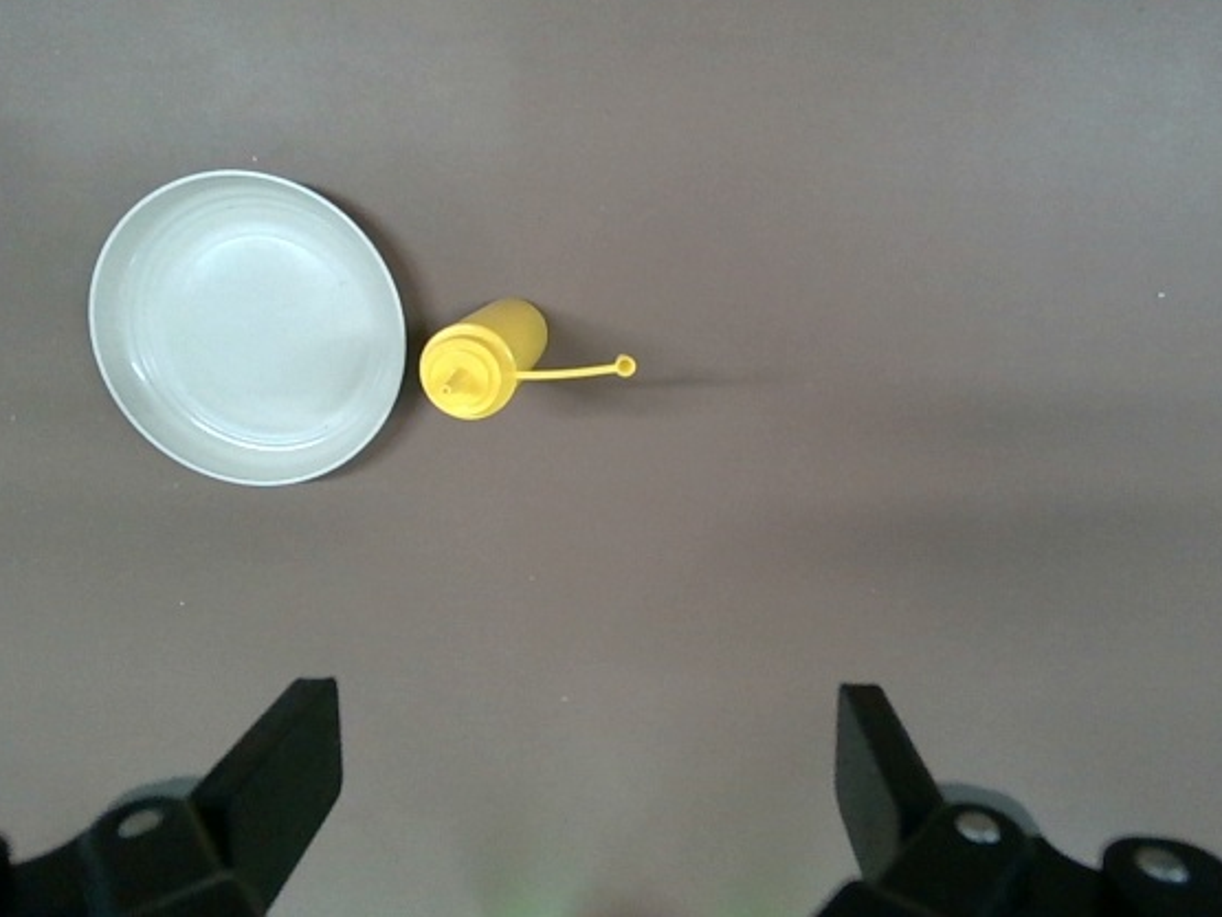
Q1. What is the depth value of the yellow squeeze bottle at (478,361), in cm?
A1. 40.3 cm.

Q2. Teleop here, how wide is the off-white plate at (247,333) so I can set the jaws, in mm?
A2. 196 mm.

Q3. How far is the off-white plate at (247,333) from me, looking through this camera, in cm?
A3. 54.5 cm.

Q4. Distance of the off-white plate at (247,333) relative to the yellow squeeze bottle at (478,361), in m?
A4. 0.229 m.

